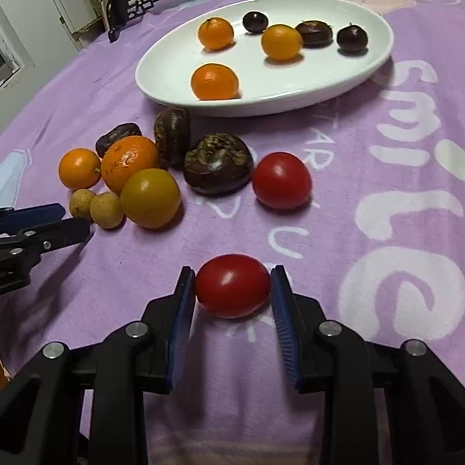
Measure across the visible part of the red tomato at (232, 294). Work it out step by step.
True size ≈ 2.8 cm
Edges: (232, 254), (232, 318)
Apparent size = 318 - 254 = 64 px
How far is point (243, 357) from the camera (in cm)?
11.5
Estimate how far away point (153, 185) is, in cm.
16.1
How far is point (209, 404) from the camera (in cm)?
10.4
